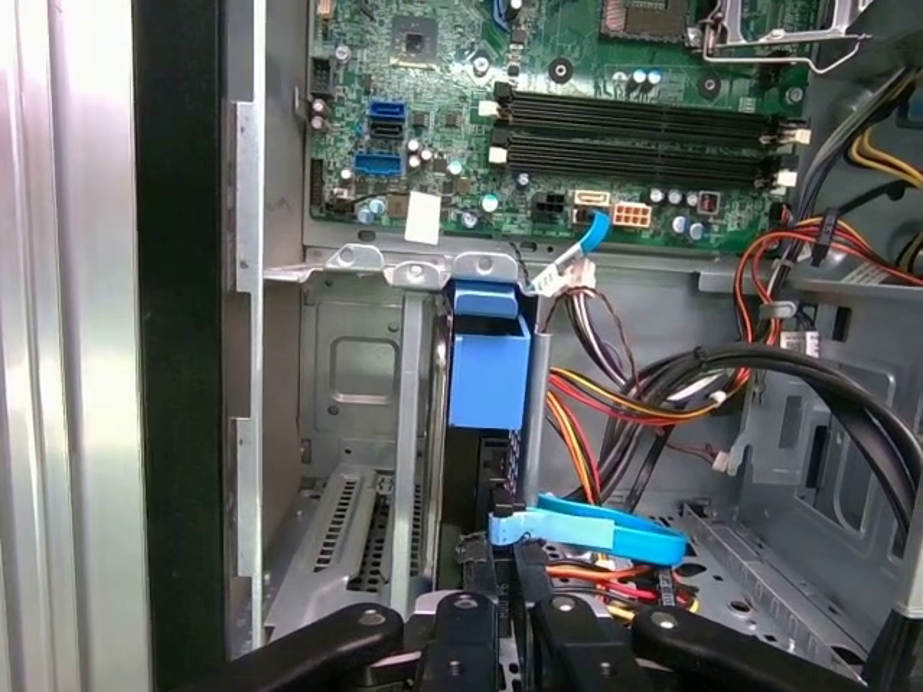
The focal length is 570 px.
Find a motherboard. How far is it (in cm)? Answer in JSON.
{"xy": [527, 116], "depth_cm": 27.8}
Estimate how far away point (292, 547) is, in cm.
23.6
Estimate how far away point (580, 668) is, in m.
0.086
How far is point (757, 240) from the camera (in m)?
0.280
